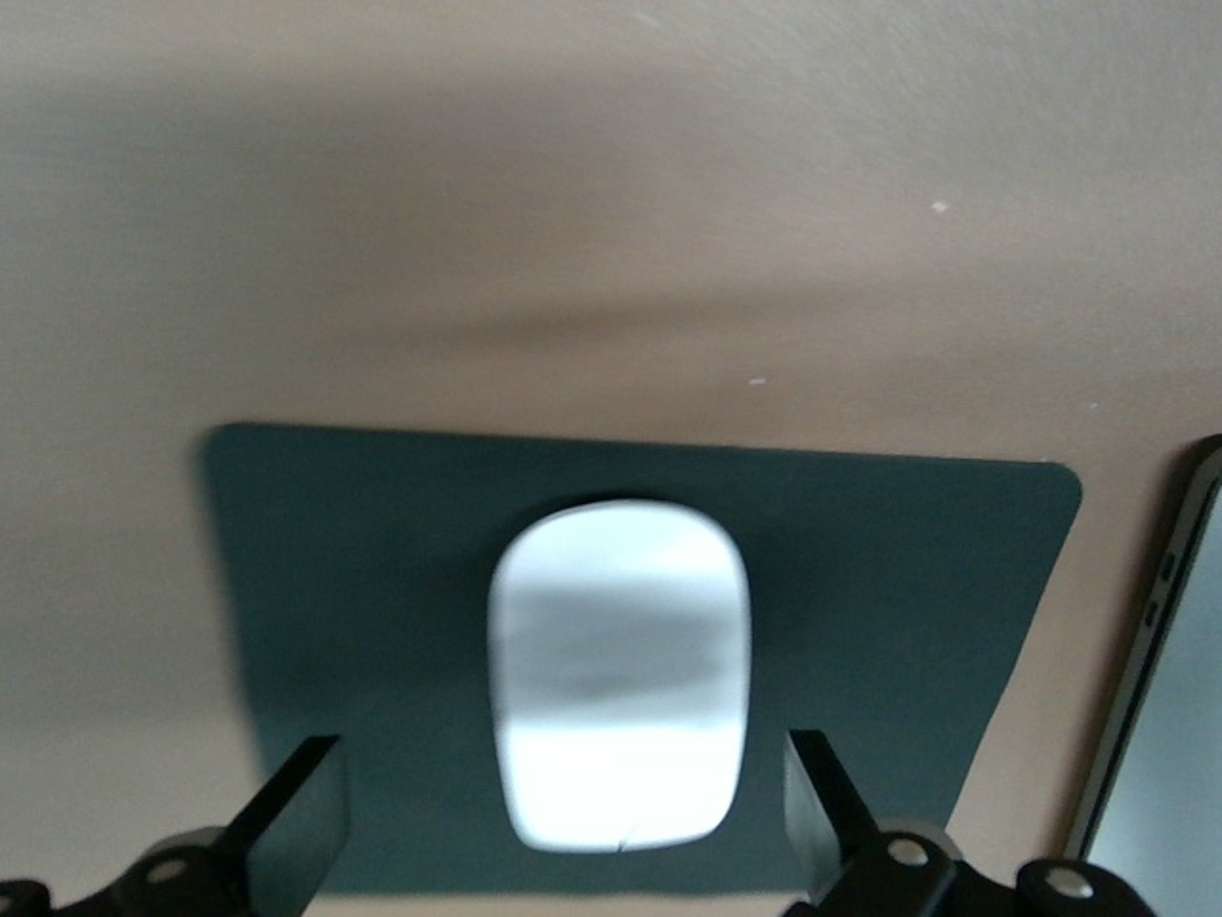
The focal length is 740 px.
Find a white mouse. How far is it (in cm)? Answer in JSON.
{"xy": [615, 669], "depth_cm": 17.6}
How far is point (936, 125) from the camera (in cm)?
14.0
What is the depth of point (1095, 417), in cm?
17.1
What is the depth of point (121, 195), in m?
0.14
